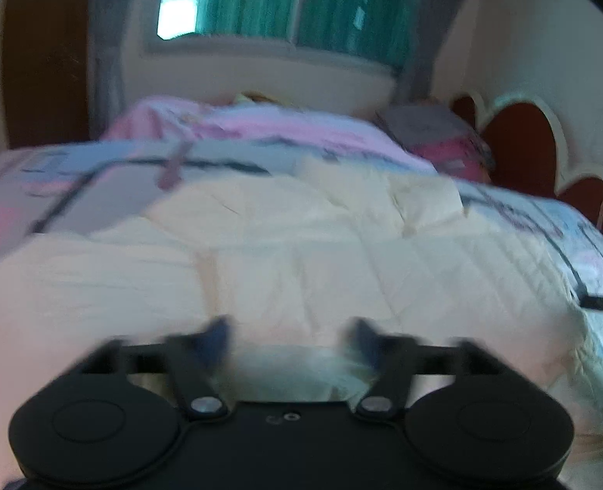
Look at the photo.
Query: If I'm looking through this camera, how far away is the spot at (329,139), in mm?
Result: 568 millimetres.
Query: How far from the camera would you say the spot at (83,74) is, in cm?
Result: 100.6 centimetres.
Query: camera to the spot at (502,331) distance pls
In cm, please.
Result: 19.8 centimetres.
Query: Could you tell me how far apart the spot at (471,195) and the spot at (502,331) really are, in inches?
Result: 13.7 inches.
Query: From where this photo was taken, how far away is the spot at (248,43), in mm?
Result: 1286 millimetres.
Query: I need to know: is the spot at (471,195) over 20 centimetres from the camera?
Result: Yes.
